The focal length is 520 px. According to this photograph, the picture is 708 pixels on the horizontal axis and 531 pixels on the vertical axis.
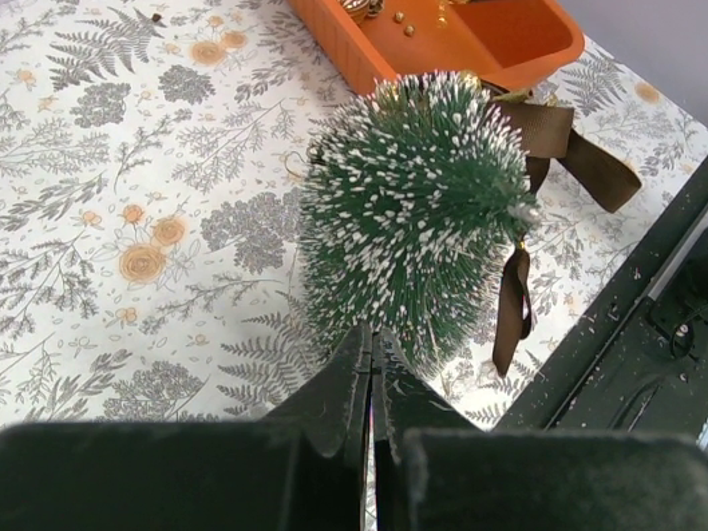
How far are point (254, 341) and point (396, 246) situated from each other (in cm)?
34.5

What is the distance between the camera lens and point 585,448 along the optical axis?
0.107 ft

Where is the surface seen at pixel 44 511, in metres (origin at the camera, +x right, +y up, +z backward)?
(-0.018, -0.015, -0.031)

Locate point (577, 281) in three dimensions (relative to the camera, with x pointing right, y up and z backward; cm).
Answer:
(25.0, -1.8, -57.2)

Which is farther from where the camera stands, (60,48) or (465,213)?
(60,48)

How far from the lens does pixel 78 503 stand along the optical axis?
3.1 cm

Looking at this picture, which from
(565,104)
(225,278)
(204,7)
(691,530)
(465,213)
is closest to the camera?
(691,530)

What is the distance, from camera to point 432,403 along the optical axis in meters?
0.090

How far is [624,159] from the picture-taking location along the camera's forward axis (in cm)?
68.1

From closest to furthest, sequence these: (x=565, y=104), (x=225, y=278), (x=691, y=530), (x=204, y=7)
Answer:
1. (x=691, y=530)
2. (x=225, y=278)
3. (x=204, y=7)
4. (x=565, y=104)

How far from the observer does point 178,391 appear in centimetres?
44.3

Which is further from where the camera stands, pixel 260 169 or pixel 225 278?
pixel 260 169

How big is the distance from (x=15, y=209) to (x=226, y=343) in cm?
23.6

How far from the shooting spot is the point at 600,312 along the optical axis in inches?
22.21

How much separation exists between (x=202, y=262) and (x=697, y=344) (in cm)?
53.1

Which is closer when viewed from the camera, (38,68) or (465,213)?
(465,213)

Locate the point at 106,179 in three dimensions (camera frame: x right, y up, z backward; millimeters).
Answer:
(-245, 85, -526)

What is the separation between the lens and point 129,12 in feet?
2.094

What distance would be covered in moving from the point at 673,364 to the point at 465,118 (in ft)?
1.743

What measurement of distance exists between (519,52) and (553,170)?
0.166 m

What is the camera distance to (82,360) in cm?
44.1

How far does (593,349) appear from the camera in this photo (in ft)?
1.770

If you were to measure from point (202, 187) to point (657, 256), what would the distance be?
1.756ft
